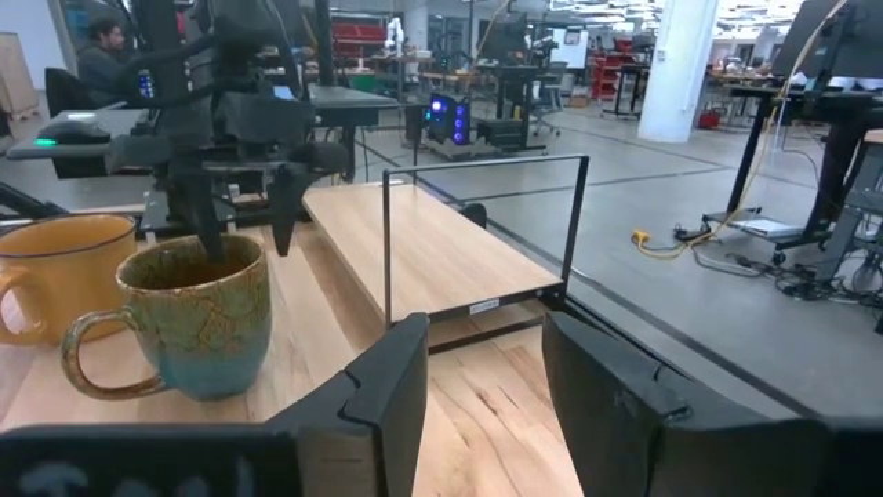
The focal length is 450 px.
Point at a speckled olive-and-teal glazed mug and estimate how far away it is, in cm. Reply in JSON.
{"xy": [197, 315], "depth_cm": 31.0}
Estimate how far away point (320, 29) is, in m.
1.458
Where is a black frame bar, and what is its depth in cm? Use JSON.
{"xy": [553, 291], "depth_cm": 48.6}
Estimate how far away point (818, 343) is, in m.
2.029
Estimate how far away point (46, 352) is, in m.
0.409
